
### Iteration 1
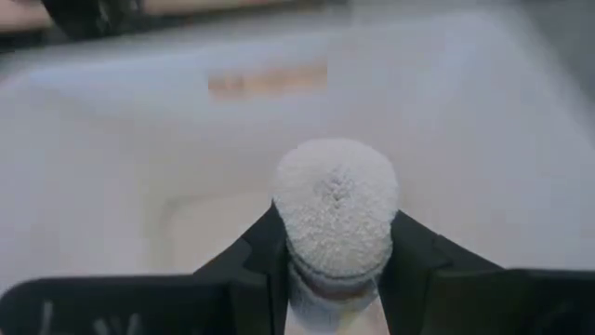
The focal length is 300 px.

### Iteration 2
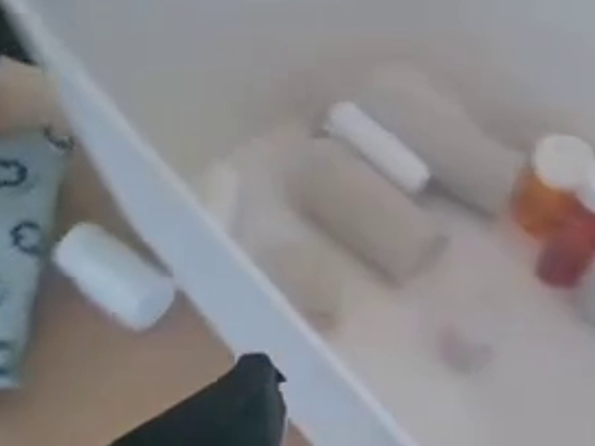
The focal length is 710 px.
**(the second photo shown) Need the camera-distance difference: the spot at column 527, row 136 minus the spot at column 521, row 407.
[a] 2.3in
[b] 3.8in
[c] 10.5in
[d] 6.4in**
[b]

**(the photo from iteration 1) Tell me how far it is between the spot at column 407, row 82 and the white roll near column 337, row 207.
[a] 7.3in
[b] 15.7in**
[a]

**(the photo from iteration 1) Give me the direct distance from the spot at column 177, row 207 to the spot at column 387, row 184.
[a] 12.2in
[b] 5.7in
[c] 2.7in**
[a]

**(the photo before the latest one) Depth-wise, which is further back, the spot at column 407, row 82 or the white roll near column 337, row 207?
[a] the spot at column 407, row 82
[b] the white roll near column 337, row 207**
[a]

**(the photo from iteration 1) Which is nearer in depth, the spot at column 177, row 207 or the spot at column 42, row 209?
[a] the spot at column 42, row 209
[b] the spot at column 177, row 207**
[a]

